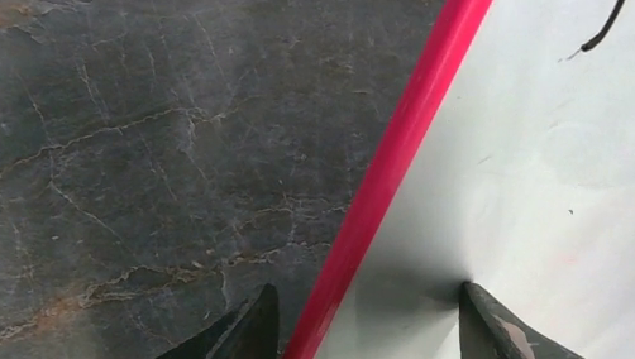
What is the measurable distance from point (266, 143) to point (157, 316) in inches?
3.28

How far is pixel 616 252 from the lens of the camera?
0.517ft

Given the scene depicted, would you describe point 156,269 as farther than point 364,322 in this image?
Yes

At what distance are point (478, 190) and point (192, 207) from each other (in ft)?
0.447

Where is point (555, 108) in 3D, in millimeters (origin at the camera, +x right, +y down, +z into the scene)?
(50, -15, 112)

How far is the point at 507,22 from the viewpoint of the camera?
0.095 metres

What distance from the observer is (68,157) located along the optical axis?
0.656 feet

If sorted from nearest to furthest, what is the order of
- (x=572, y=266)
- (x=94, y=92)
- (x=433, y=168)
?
(x=433, y=168) → (x=572, y=266) → (x=94, y=92)

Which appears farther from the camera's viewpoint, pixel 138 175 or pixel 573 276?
pixel 138 175

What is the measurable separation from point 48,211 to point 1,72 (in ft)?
0.153

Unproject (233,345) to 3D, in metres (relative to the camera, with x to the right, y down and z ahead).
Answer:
(-0.015, 0.031, 0.100)

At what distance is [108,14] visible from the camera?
208mm

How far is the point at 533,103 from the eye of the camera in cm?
10.9

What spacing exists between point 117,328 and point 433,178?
149 millimetres

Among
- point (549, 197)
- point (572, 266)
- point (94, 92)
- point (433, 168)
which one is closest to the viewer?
point (433, 168)

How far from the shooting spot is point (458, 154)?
0.350 feet

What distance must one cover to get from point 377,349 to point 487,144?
0.058 metres

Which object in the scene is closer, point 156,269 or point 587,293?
point 587,293

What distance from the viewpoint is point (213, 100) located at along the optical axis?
228 millimetres

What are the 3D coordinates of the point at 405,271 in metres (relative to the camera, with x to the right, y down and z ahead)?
(0.020, 0.020, 0.119)

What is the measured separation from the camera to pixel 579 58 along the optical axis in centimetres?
10.8

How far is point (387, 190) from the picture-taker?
10.4 centimetres
